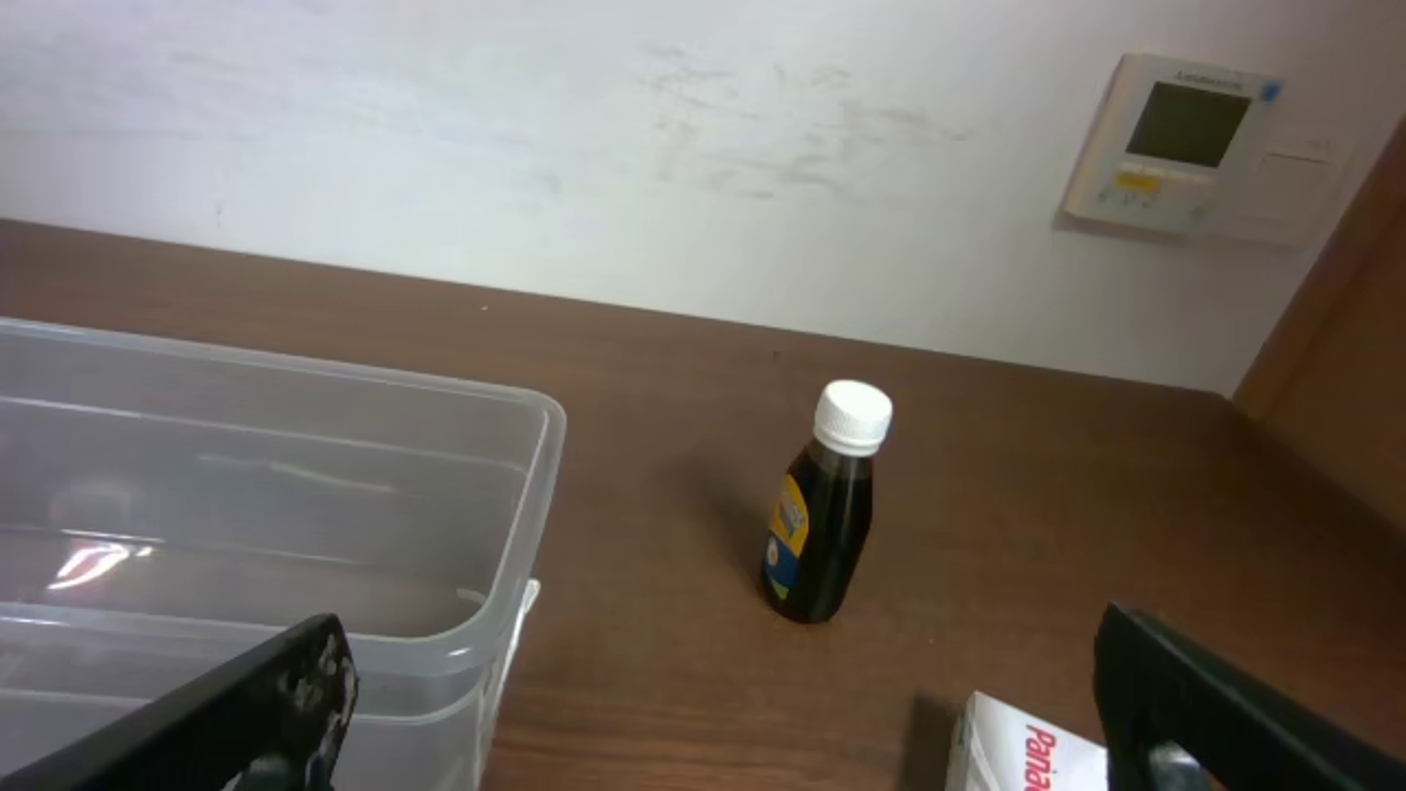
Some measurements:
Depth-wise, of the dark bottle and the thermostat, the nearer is the dark bottle.
